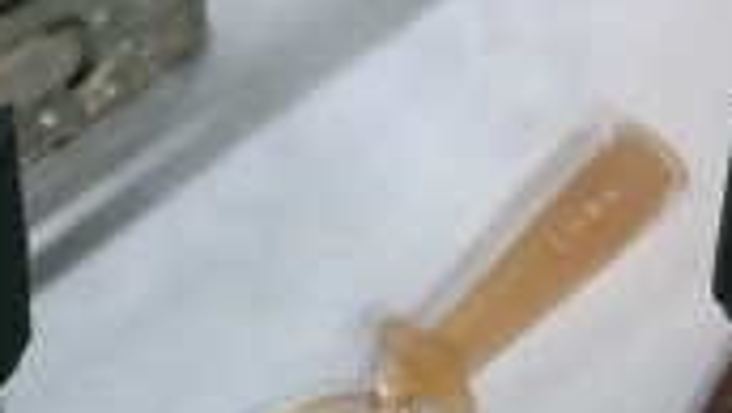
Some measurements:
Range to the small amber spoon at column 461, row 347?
8.2 inches
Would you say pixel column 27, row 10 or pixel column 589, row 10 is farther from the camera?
pixel column 589, row 10
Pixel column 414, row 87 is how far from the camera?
9.1 inches
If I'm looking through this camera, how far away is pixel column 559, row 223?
8.4 inches
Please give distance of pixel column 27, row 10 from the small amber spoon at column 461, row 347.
4.6 inches
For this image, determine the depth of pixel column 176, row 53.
8.4 inches
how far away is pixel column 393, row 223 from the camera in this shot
8.7 inches
